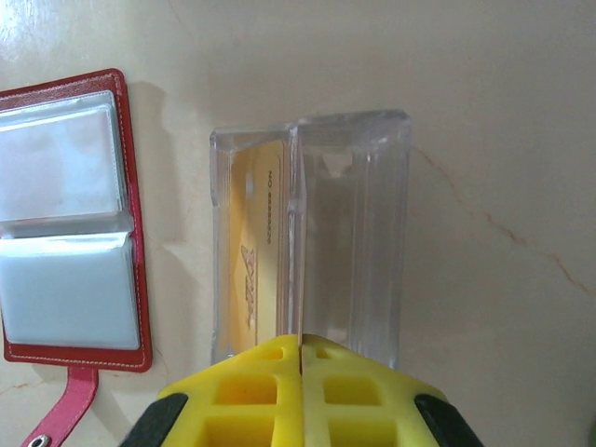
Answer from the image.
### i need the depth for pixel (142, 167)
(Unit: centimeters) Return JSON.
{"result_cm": 18.8}

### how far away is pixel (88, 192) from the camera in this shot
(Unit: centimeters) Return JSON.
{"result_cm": 18.8}

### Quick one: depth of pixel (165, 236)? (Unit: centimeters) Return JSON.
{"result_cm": 18.7}

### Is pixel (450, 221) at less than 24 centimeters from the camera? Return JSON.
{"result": true}

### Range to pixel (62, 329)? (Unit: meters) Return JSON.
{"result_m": 0.201}

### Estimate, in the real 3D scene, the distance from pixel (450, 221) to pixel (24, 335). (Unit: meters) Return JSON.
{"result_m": 0.237}

